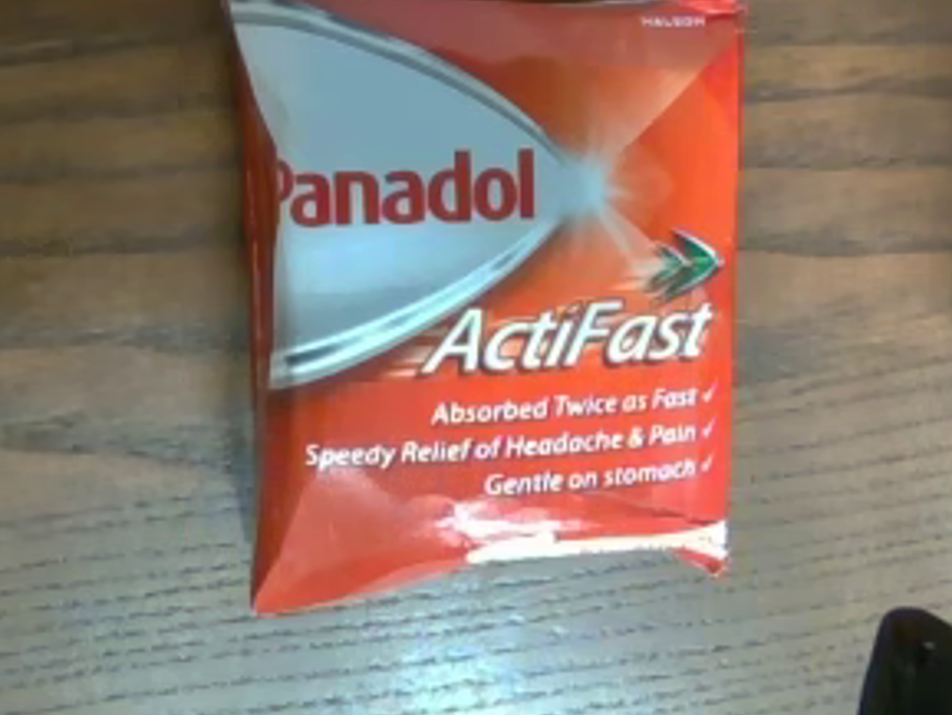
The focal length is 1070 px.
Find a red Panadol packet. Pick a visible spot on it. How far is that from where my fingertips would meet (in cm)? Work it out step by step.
Where the fingertips would meet: at (384, 671), depth ≈ 9.5 cm
Red Panadol packet: at (489, 140), depth ≈ 13.7 cm
Ahead = object depth - fingertip depth = 13.7 - 9.5 = 4.2 cm
Right of the fingertips ≈ 1.3 cm
Down from the fingertips ≈ -5.3 cm
Straight-line distance = √(ahead² + right² + down²) = √(4.2² + 1.3² + (-5.3)²) = 6.9 cm
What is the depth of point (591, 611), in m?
0.186
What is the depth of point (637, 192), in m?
0.142
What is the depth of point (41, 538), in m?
0.174
